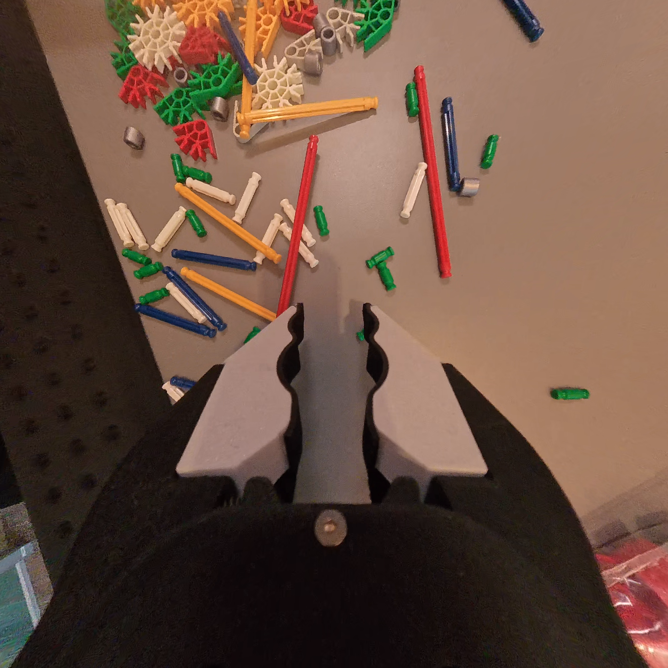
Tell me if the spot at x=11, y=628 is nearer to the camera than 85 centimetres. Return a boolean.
False
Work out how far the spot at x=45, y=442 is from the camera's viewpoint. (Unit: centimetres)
16.8 centimetres
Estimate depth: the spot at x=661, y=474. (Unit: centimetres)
16.2 centimetres
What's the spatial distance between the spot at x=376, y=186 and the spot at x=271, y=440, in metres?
0.168 metres
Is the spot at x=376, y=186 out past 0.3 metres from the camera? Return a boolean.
False
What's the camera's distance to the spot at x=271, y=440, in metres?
0.068 metres
